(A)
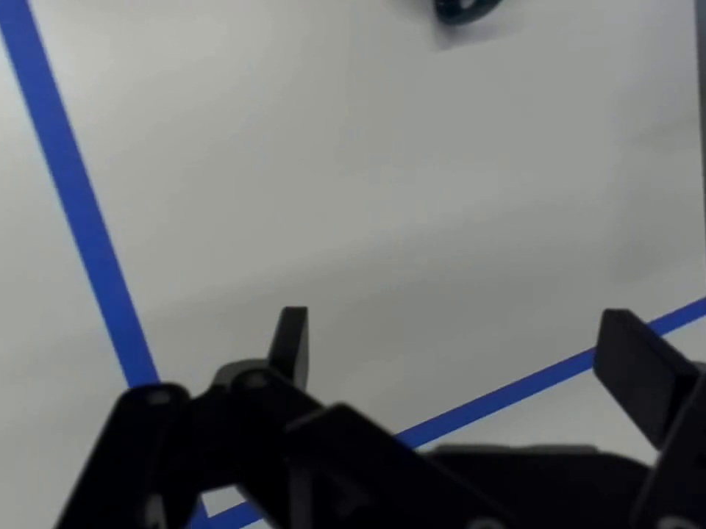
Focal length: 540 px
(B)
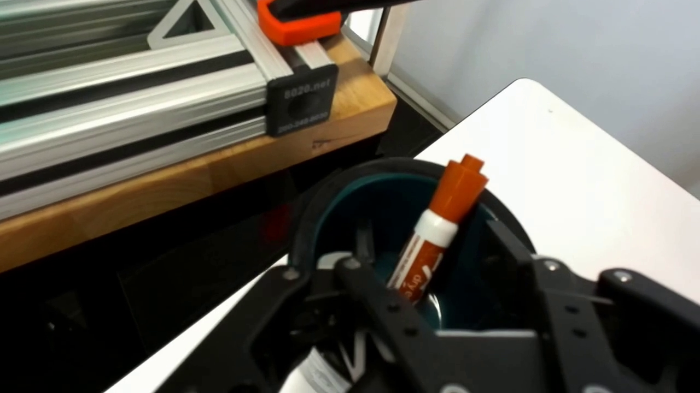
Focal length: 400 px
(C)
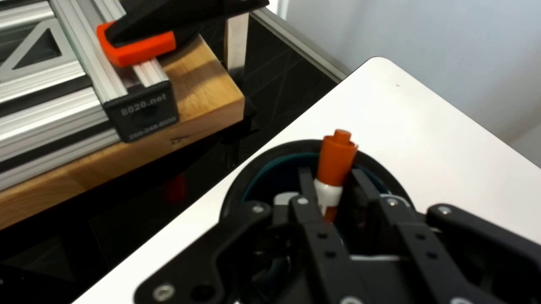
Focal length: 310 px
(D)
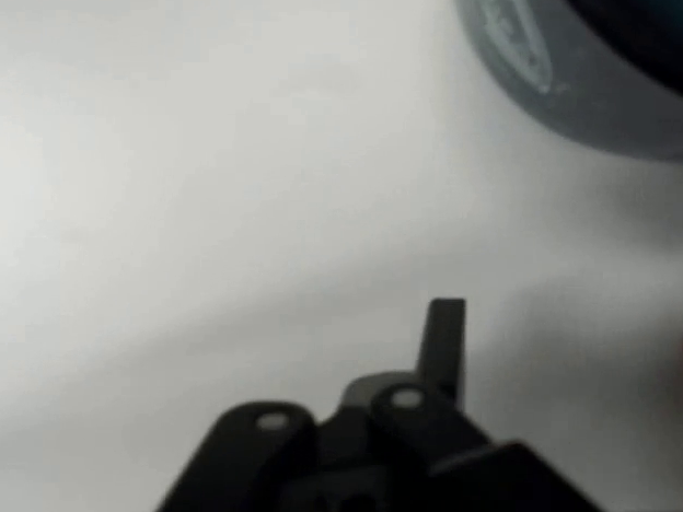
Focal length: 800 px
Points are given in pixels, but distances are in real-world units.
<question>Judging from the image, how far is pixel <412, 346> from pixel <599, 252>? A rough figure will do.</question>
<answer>~5 centimeters</answer>
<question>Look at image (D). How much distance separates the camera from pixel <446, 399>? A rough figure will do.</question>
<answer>~12 centimeters</answer>
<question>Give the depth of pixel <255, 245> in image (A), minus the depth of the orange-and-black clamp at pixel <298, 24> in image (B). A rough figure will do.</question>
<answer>25 centimeters</answer>
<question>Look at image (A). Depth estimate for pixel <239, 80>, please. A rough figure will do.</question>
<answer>~42 centimeters</answer>
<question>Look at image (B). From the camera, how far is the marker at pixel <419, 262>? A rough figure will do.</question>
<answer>~17 centimeters</answer>
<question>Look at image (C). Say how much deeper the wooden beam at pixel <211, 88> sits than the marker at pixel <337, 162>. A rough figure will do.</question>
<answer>~6 centimeters</answer>
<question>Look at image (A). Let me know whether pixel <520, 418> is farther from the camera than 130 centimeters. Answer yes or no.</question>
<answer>No</answer>
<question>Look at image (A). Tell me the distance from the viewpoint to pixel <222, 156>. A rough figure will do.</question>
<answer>~42 centimeters</answer>
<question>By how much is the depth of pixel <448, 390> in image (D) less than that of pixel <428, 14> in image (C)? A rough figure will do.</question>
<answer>82 centimeters</answer>
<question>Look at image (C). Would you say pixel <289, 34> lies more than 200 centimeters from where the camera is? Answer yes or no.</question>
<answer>No</answer>
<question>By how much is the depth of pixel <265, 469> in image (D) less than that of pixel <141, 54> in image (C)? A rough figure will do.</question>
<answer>7 centimeters</answer>
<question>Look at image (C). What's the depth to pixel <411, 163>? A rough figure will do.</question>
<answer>~29 centimeters</answer>
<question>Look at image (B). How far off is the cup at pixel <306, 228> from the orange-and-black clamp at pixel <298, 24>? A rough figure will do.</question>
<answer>~11 centimeters</answer>
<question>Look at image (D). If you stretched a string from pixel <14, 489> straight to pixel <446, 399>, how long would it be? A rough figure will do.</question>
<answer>~13 centimeters</answer>
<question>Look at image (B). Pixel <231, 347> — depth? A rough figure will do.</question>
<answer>~9 centimeters</answer>
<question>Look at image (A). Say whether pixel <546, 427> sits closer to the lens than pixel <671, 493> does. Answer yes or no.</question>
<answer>No</answer>
